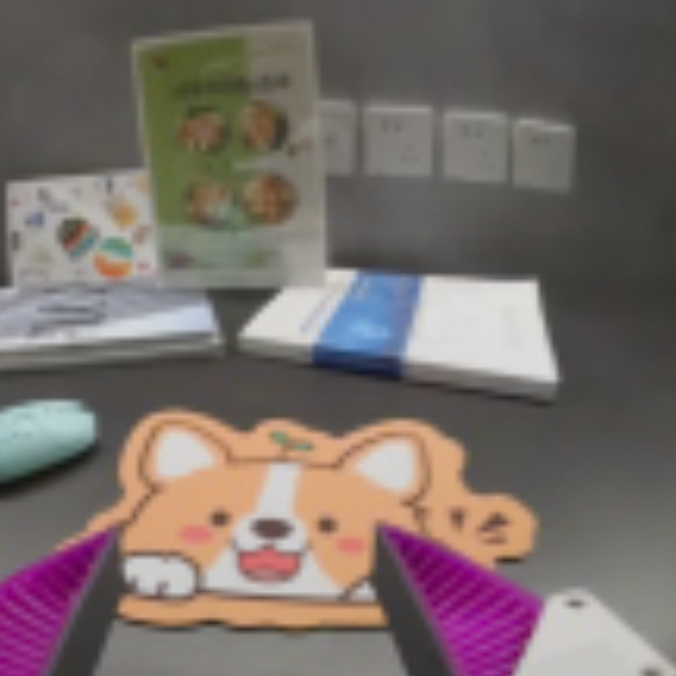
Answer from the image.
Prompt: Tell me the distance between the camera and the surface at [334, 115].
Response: Approximately 65.3 cm.

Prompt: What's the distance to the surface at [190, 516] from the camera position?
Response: Approximately 30.6 cm.

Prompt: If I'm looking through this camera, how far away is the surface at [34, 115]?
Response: Approximately 63.0 cm.

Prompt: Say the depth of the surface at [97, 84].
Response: Approximately 62.1 cm.

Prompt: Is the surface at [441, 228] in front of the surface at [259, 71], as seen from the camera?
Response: No.

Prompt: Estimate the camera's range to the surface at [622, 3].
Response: Approximately 59.1 cm.

